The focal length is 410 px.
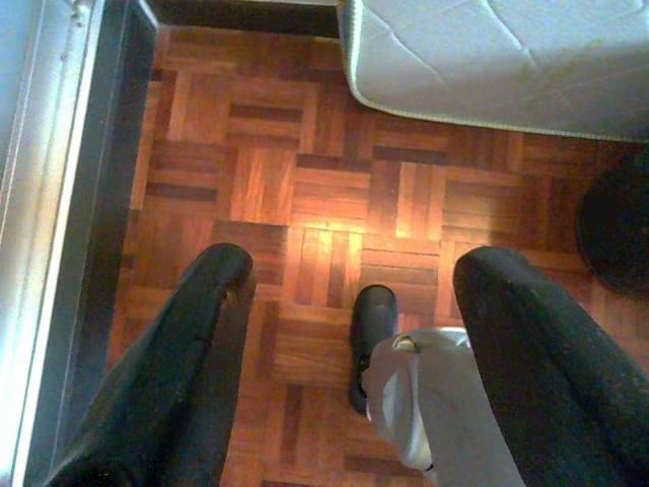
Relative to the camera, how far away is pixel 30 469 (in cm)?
51.3

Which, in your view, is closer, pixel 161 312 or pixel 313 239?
pixel 161 312

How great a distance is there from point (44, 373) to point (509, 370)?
0.60m

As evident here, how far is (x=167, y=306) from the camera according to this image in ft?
0.24

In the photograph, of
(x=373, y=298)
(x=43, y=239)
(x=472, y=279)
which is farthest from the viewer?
(x=373, y=298)

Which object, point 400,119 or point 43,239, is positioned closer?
point 43,239

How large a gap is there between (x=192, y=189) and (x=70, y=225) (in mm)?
182

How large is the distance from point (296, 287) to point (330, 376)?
0.15 m

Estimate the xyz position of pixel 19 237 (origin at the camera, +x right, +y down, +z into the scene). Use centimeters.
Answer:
(-37.9, -1.0, 51.3)

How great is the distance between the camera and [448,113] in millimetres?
656

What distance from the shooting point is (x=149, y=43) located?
0.67m

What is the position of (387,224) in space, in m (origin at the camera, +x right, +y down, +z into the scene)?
(0.104, -0.033, 0.654)

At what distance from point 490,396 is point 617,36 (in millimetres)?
502

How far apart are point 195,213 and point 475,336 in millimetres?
613

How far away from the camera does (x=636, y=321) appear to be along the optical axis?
0.64 meters

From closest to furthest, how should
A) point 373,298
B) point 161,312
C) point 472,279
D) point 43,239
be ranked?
point 161,312, point 472,279, point 43,239, point 373,298

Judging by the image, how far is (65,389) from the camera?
55.4 centimetres

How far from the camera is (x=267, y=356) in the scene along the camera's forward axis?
25.06 inches

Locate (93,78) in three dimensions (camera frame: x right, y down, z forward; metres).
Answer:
(-0.315, -0.231, 0.563)

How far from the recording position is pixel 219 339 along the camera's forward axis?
71 mm

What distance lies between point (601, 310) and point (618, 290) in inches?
1.57

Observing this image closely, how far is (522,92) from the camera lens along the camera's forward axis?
0.56 metres

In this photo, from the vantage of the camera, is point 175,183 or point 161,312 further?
point 175,183
